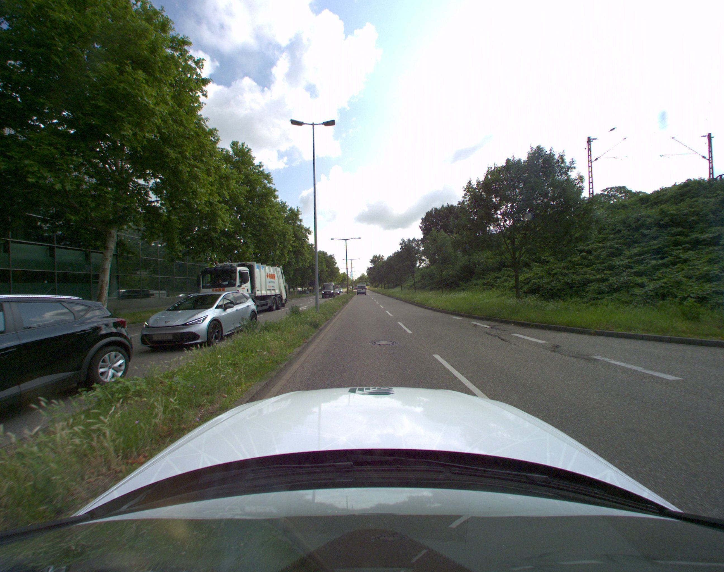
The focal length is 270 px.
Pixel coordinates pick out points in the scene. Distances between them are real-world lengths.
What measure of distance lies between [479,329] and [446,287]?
1093 inches

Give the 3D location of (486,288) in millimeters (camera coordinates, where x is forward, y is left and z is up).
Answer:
(24899, -11014, -339)

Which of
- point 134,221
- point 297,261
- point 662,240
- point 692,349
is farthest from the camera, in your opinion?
point 297,261

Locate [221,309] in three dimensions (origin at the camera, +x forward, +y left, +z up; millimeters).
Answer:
(8835, 4738, -791)

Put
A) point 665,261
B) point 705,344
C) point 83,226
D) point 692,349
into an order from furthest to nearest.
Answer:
point 83,226
point 665,261
point 705,344
point 692,349

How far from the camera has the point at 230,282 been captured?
17.8 m

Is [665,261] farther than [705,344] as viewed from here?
Yes

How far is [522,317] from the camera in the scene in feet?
37.1

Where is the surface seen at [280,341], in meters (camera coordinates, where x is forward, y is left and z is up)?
(6.32, 2.03, -1.32)

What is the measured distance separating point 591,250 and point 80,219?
34.2 meters

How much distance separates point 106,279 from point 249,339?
39.0 metres

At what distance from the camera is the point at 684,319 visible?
8.64 meters

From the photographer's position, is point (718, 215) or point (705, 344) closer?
point (705, 344)

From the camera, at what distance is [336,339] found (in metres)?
8.28

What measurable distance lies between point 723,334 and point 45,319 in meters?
15.2

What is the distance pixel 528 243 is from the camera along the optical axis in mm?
14587

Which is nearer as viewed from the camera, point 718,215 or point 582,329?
point 582,329

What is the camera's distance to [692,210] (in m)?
14.6

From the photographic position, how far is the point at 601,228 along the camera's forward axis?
749 inches

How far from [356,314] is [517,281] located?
487 inches

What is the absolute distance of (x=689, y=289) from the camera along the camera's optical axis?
10455 millimetres

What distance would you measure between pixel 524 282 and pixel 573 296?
5051 mm

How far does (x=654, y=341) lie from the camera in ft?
23.6
